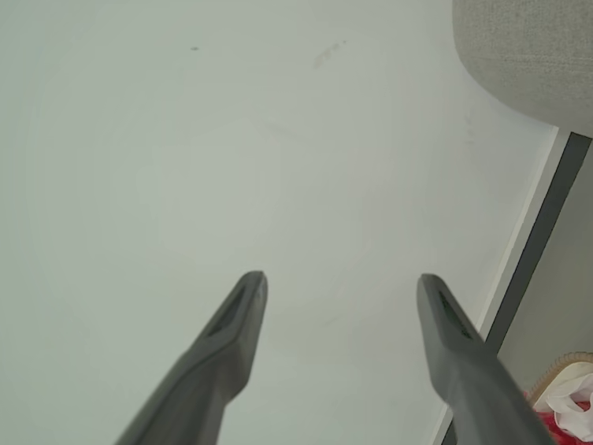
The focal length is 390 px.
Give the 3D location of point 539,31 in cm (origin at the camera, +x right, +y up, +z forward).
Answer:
(15.3, 12.2, 23.3)

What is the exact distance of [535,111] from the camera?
12.58 inches

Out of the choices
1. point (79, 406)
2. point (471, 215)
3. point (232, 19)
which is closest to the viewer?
point (232, 19)

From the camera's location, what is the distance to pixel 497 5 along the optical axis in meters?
0.27

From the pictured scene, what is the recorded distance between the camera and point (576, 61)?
20.9cm

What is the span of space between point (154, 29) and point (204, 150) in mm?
151

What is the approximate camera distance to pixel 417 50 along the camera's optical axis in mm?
512

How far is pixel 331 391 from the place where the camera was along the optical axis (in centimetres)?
74.2

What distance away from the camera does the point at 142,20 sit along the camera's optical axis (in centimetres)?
49.5

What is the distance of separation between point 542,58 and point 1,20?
1.879 ft

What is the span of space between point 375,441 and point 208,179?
0.68m

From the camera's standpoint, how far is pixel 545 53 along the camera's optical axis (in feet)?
0.77

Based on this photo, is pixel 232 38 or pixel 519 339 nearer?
pixel 232 38

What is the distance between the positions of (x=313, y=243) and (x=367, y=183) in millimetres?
128

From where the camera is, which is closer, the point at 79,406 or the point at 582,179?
the point at 582,179

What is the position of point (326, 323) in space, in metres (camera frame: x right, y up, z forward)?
(0.052, -0.182, 0.676)

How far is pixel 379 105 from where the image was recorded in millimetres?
537

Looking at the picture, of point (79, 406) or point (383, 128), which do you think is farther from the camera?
point (79, 406)

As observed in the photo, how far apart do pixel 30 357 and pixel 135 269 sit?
0.27 metres

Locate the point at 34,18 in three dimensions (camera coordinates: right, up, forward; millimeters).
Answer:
(-303, 236, 492)

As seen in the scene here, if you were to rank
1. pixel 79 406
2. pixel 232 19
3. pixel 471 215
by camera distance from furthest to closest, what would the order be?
1. pixel 79 406
2. pixel 471 215
3. pixel 232 19

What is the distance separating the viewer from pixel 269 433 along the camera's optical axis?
78.3 cm

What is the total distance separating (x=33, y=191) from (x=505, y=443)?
654mm
